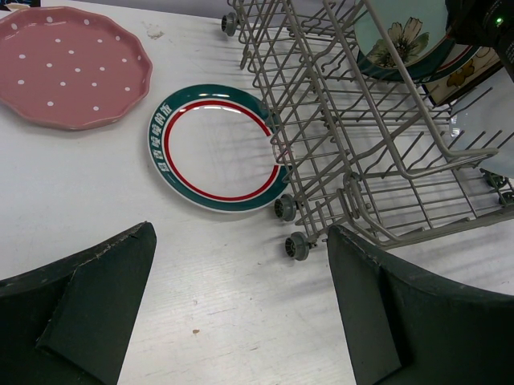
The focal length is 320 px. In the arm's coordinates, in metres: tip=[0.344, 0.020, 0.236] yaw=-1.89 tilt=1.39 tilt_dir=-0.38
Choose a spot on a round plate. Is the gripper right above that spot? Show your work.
Round plate: at (211, 150)
Where the gripper would land: (178, 305)
Error right in the picture ≈ 0.019 m
Error up in the picture ≈ 0.199 m
Picture right, in the arm's axes = (cos(yaw), sin(yaw)) = (cos(-1.89), sin(-1.89)) = (-0.314, -0.949)
Picture up, in the arm's axes = (-sin(yaw), cos(yaw)) = (0.949, -0.314)
Move = error right × picture right + error up × picture up = 0.019 × (-0.314, -0.949) + 0.199 × (0.949, -0.314) = (0.183, -0.081) m
Goal = tip + move = (0.344, 0.020) + (0.183, -0.081) = (0.527, -0.061) m
Length of the move = √(0.183² + (-0.081)²) = 0.200 m
Lined up (within 0.02 m)? 0.200 ≥ 0.02, so no
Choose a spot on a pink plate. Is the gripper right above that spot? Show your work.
Pink plate: at (75, 72)
Where the gripper would land: (178, 305)
Error right in the picture ≈ -0.166 m
Error up in the picture ≈ 0.273 m
Picture right, in the arm's axes = (cos(yaw), sin(yaw)) = (cos(-1.89), sin(-1.89)) = (-0.314, -0.949)
Picture up, in the arm's axes = (-sin(yaw), cos(yaw)) = (0.949, -0.314)
Move = error right × picture right + error up × picture up = -0.166 × (-0.314, -0.949) + 0.273 × (0.949, -0.314) = (0.311, 0.072) m
Goal = tip + move = (0.344, 0.020) + (0.311, 0.072) = (0.655, 0.092) m
Length of the move = √(0.311² + 0.072²) = 0.319 m
Lined up (within 0.02 m)? 0.319 ≥ 0.02, so no
